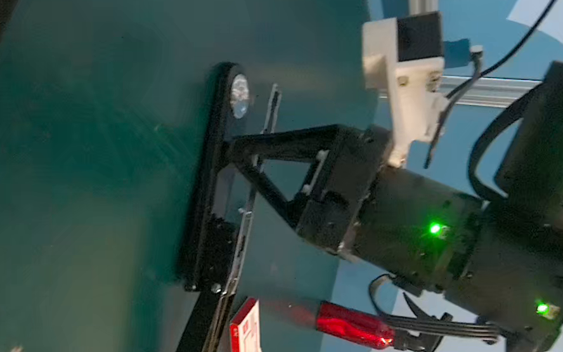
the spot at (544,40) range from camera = 64.2 cm
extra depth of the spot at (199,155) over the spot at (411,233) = 6.7 cm
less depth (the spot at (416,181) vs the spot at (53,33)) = the spot at (53,33)
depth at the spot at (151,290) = 25.6 cm
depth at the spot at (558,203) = 19.0 cm
